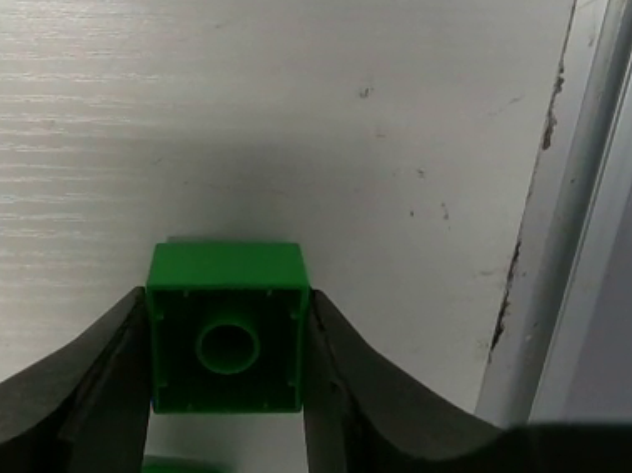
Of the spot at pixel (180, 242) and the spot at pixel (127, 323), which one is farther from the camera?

The spot at pixel (180, 242).

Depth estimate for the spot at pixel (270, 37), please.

5.1 inches.

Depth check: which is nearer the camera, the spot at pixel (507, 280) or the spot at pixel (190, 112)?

The spot at pixel (190, 112).

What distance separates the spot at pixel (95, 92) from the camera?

5.1 inches.

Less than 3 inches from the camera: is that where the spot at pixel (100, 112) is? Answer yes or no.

No.

